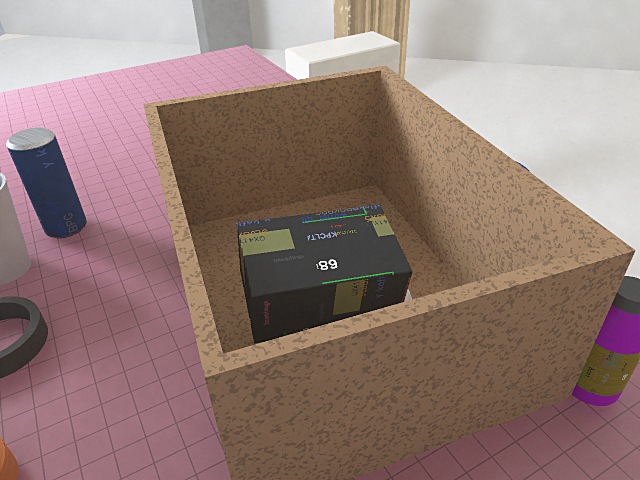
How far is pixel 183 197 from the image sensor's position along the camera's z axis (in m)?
0.655

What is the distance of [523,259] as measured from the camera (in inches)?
18.17

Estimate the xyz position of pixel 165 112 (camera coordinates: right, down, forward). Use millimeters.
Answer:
(-174, -144, 585)

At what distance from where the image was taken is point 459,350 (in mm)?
357

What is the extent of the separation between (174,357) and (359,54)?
48.79 inches

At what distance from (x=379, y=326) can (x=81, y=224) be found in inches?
20.07

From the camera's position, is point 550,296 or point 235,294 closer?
point 550,296

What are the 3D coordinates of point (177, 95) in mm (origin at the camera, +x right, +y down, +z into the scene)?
(-285, -289, 1039)

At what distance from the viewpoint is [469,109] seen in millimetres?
2786

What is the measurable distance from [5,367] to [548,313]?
0.484 metres

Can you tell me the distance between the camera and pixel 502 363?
388 mm

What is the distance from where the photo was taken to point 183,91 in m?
1.055

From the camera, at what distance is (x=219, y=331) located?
535 mm

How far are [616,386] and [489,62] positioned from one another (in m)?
3.272

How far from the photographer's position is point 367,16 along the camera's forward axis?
2548 millimetres

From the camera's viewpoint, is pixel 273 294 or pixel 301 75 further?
pixel 301 75

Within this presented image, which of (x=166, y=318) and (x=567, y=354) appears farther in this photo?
(x=166, y=318)
